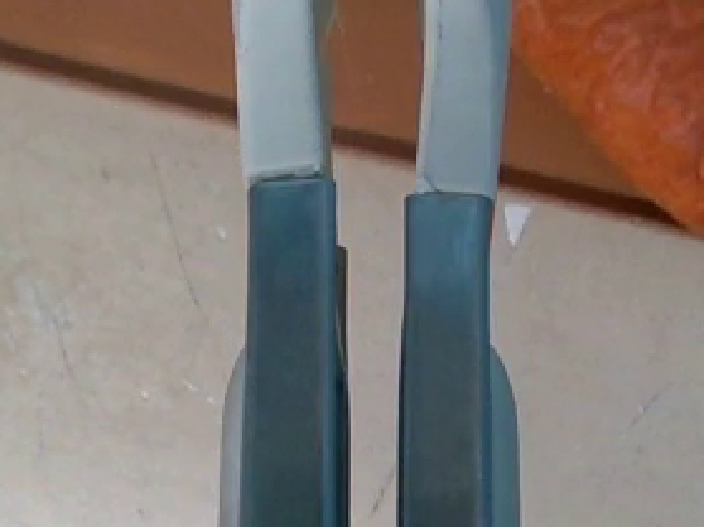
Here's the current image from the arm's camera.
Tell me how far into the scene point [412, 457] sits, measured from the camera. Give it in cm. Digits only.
7.6
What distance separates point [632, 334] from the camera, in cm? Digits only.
32.8
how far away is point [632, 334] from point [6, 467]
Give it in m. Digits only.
0.217
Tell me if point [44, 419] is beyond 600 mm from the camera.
Nope
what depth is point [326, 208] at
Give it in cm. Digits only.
8.2
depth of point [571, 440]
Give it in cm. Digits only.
32.8
